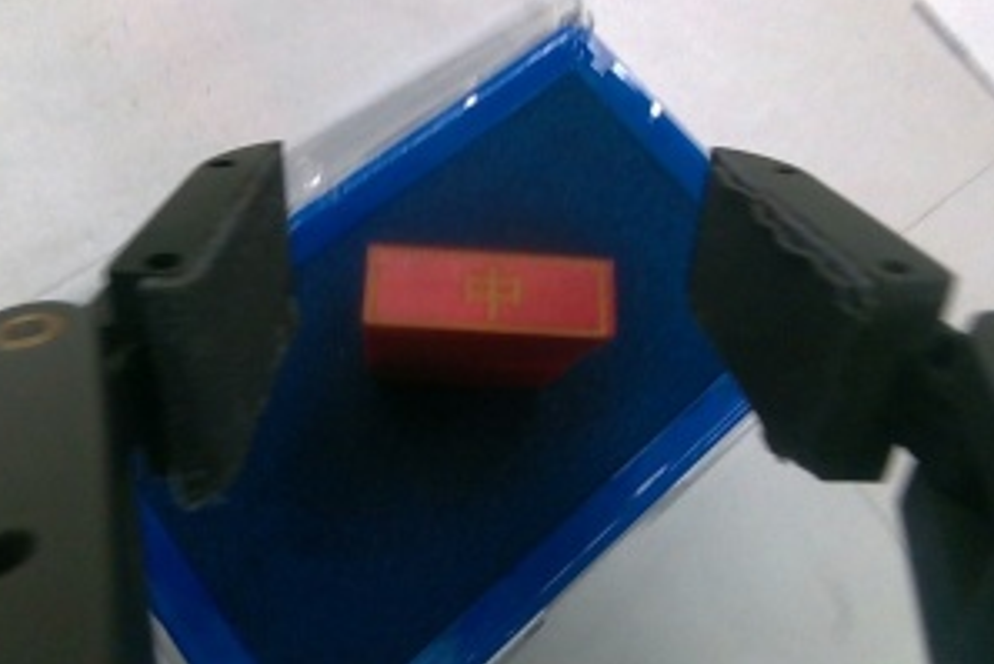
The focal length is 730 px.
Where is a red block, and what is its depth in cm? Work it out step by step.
Position in the image: (485, 318)
Edges: (364, 311), (613, 327)
Size in pixels = √((613 - 364)² + (327 - 311)²) = 250 px
Actual size ≈ 3.2 cm
Depth = focal length × actual size / size in pixels = 730 × 3.2 / 250 = 9.3 cm
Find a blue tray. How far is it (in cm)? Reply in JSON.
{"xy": [421, 508], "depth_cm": 12.5}
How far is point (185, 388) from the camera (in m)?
0.073
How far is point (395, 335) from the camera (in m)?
0.096
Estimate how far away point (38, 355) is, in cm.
6.9
